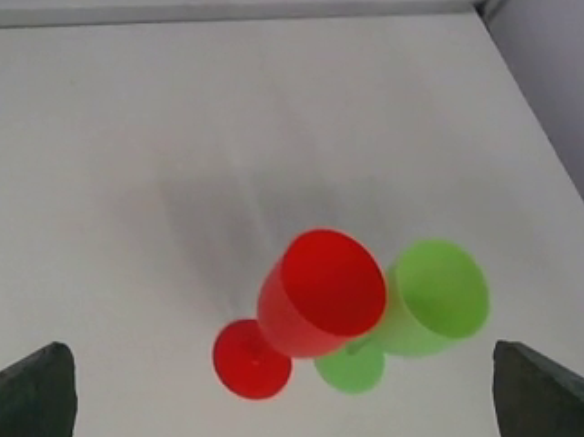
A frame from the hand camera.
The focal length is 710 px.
Input: Quick one: depth of the point at [481, 194]?
Output: roughly 84.1 cm
Input: Quick one: depth of the point at [160, 223]?
Output: roughly 65.8 cm
Input: Quick one: depth of the point at [339, 313]?
Output: roughly 51.3 cm
